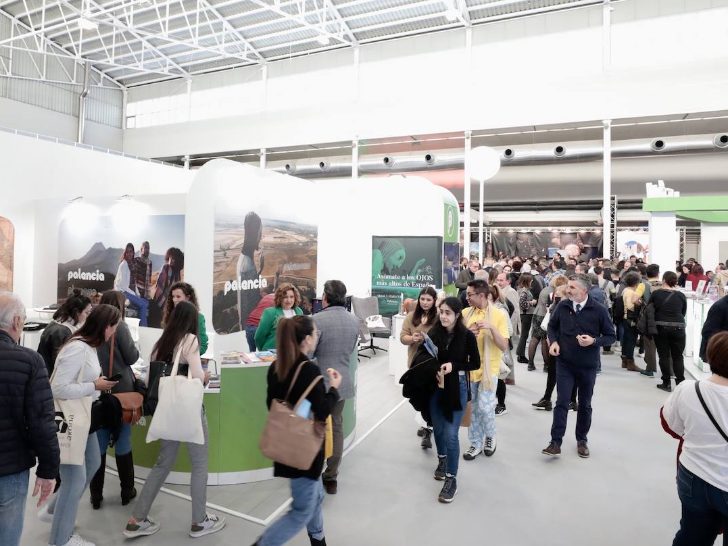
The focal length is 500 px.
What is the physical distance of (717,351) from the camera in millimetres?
1968

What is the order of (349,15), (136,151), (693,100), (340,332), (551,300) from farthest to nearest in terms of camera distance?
1. (136,151)
2. (349,15)
3. (693,100)
4. (551,300)
5. (340,332)

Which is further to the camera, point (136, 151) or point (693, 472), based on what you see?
point (136, 151)

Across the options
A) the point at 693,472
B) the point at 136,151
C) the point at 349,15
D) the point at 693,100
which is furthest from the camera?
the point at 136,151

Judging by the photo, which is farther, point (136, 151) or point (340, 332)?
point (136, 151)

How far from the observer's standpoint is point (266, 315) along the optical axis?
3.97 meters

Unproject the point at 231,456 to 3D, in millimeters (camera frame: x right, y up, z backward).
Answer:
(-924, -1275, -3385)

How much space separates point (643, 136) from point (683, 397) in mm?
14151

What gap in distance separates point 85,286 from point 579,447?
7.18 metres

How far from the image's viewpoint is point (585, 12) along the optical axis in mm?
12479

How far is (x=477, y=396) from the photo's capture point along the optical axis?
3.88 m

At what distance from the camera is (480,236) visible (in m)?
11.8

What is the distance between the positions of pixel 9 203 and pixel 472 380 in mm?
7294

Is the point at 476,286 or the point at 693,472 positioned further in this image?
the point at 476,286

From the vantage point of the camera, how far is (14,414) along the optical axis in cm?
175

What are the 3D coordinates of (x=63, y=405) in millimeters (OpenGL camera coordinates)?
(-1454, -642, -2298)

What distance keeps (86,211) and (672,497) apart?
8.00 metres

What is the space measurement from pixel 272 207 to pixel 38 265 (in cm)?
418

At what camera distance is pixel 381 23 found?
13.9 meters

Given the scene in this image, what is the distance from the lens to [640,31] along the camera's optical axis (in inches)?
477

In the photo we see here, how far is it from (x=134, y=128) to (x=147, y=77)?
6.47 feet

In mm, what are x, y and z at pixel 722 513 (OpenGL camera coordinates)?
(1337, -903, -1955)

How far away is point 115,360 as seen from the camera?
9.31ft
